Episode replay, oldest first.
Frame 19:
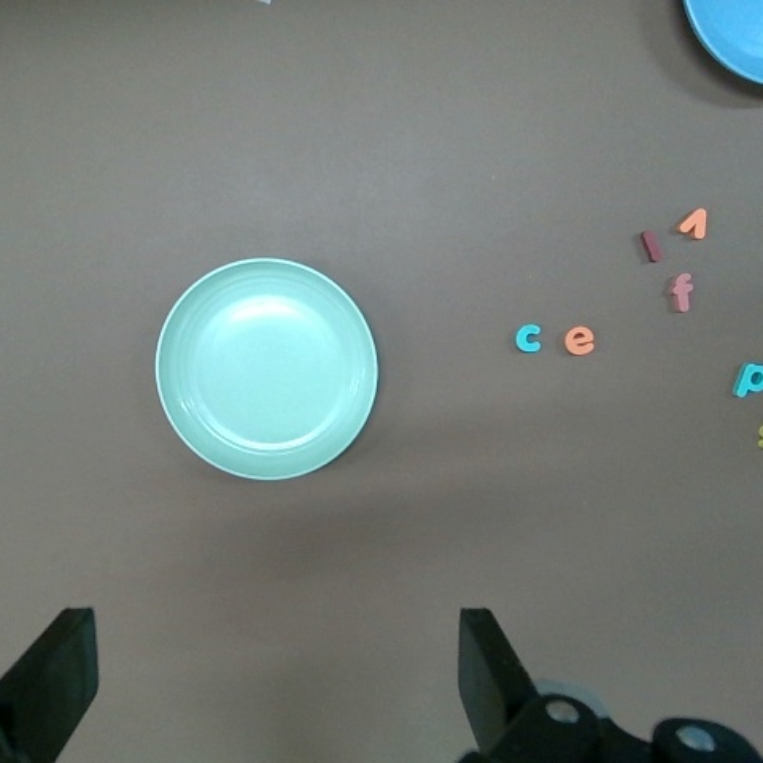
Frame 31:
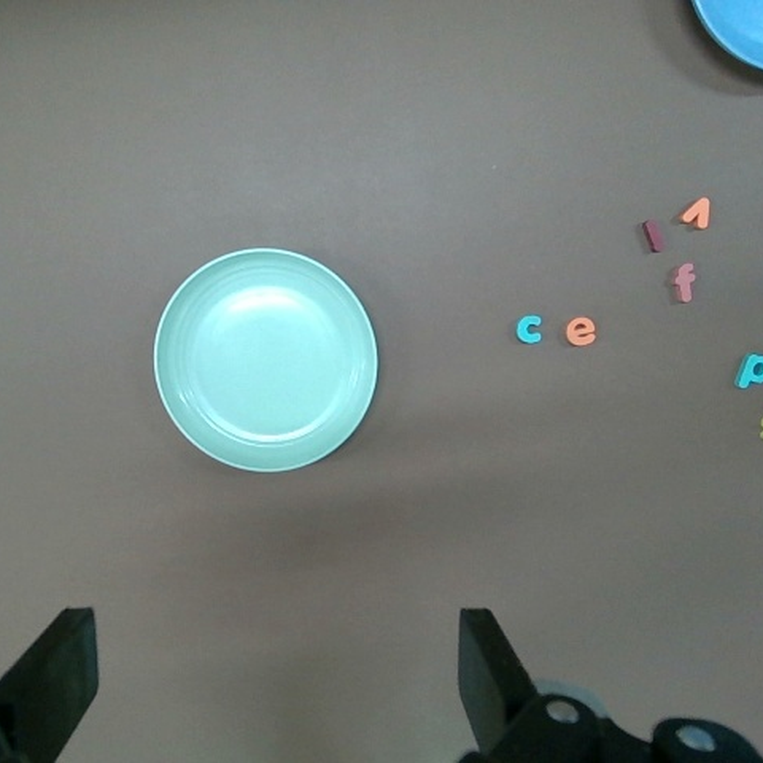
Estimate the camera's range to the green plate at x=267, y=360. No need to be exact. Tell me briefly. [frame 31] Somewhere near 0.56 m.
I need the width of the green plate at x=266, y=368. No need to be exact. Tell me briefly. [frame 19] Looks like 0.20 m.
